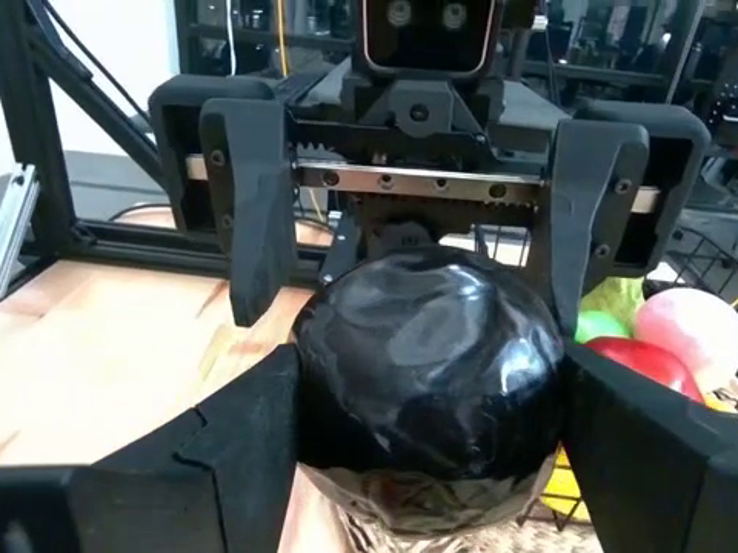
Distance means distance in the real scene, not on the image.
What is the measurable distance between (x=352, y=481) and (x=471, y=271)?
45mm

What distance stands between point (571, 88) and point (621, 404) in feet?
11.79

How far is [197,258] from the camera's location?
0.56 metres

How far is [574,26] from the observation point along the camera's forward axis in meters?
3.10

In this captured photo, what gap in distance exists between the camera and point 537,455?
0.289ft

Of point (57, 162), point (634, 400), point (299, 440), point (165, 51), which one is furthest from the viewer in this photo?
point (165, 51)

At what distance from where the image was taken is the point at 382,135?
0.18 m

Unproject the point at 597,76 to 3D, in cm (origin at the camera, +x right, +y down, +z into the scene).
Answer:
(144.5, -126.8, 308.9)

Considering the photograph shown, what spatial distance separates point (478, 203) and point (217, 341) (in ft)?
1.08

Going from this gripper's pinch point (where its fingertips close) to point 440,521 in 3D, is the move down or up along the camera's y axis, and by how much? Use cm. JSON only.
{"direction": "down", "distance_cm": 2.5}

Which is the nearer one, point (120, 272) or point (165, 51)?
point (120, 272)

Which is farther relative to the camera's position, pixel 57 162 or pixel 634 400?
pixel 57 162

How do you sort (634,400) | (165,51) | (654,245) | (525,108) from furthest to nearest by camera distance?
(165,51), (525,108), (654,245), (634,400)

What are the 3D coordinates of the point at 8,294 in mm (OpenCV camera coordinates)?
(-354, 17, 496)

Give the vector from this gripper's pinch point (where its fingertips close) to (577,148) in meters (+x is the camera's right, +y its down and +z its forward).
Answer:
(0.054, -0.060, 0.051)

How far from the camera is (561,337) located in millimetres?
102

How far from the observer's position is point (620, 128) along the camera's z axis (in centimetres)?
15.9

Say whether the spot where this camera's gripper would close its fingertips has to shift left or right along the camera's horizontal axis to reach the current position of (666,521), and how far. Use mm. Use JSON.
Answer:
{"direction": "right", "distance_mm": 27}

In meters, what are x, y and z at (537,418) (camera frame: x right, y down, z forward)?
(0.030, 0.025, 0.088)

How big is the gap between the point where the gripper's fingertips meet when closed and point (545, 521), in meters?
0.26

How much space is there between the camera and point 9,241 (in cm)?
49.7

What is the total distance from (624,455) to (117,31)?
137.70 inches

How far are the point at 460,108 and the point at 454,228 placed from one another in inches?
1.81

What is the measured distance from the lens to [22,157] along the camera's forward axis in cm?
50.8

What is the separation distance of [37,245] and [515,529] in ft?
1.80

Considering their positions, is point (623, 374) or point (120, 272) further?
point (120, 272)

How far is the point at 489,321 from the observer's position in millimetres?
91
